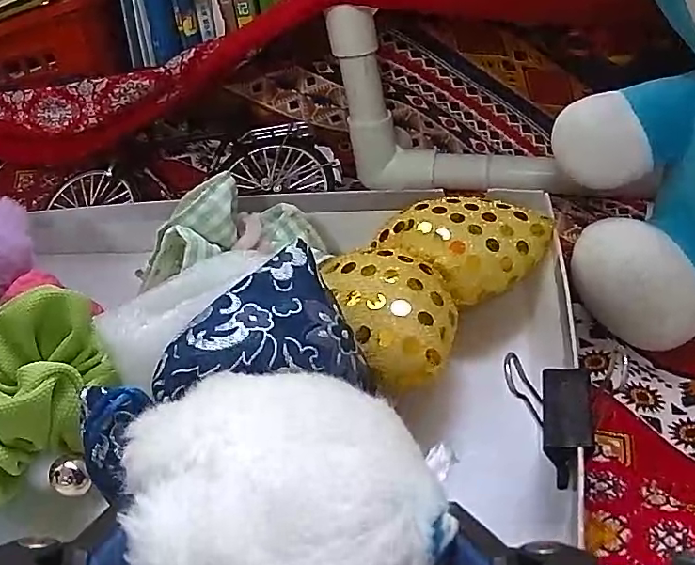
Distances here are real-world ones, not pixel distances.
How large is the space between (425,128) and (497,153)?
45 mm

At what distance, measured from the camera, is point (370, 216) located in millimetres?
331

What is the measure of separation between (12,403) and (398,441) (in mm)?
138

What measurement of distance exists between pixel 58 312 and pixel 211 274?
0.198ft

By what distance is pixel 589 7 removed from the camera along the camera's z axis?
1.008ft

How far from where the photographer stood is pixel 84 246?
0.368 meters

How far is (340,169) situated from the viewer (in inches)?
15.38

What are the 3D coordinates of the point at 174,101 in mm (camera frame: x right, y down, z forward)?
(-98, -106, 386)

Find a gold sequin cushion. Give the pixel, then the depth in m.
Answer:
(419,289), 0.250 m

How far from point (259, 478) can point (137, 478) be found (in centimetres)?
2.6

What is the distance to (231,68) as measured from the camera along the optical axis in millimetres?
373

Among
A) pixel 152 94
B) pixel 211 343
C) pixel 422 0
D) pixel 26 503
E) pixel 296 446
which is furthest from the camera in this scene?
pixel 152 94

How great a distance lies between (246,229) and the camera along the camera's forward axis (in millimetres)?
296

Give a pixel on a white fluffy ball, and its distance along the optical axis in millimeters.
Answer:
(278, 514), 117 millimeters

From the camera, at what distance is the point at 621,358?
259 mm

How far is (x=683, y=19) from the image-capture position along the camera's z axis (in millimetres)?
221

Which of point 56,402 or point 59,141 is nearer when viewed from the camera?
point 56,402

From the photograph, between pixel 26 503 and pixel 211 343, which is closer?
pixel 211 343

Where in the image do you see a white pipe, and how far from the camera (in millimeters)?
(372, 119), 380 millimeters

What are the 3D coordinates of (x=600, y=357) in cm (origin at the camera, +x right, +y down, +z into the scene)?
(9.9, 2.8, 26.0)
